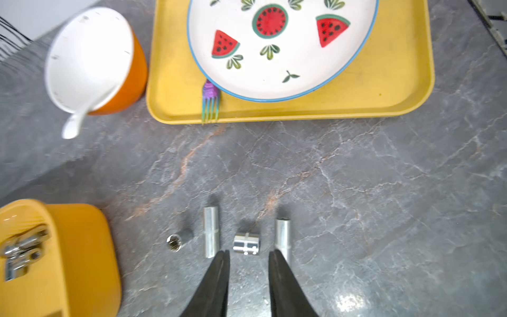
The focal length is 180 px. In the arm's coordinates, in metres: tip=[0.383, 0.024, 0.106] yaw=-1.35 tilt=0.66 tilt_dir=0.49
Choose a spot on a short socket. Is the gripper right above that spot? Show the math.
Short socket: pixel (246, 243)
Where the gripper would land: (267, 224)
Offset right in the image ≈ -0.020 m
Offset up in the image ≈ -0.015 m
Image right, in the arm's axes = (cos(yaw), sin(yaw)) = (cos(-1.35), sin(-1.35)) = (0.219, -0.976)
Image up, in the arm's axes = (-sin(yaw), cos(yaw)) = (0.976, 0.219)
Move = offset right × image right + offset up × image up = -0.020 × (0.219, -0.976) + (-0.015) × (0.976, 0.219) = (-0.019, 0.016) m
New position = tip + move = (0.383, 0.024) + (-0.019, 0.016) = (0.364, 0.040) m
Length of the move = √((-0.019)² + 0.016²) = 0.025 m
Lined up (within 0.02 m)? 0.025 ≥ 0.02, so no
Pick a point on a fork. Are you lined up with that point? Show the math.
Fork: pixel (210, 105)
Where the gripper would land: (267, 224)
Offset right in the image ≈ -0.067 m
Offset up in the image ≈ 0.128 m
Image right, in the arm's axes = (cos(yaw), sin(yaw)) = (cos(-1.35), sin(-1.35)) = (0.219, -0.976)
Image up, in the arm's axes = (-sin(yaw), cos(yaw)) = (0.976, 0.219)
Move = offset right × image right + offset up × image up = -0.067 × (0.219, -0.976) + 0.128 × (0.976, 0.219) = (0.110, 0.093) m
New position = tip + move = (0.383, 0.024) + (0.110, 0.093) = (0.493, 0.117) m
Length of the move = √(0.110² + 0.093²) = 0.144 m
Lined up (within 0.02 m)? 0.144 ≥ 0.02, so no
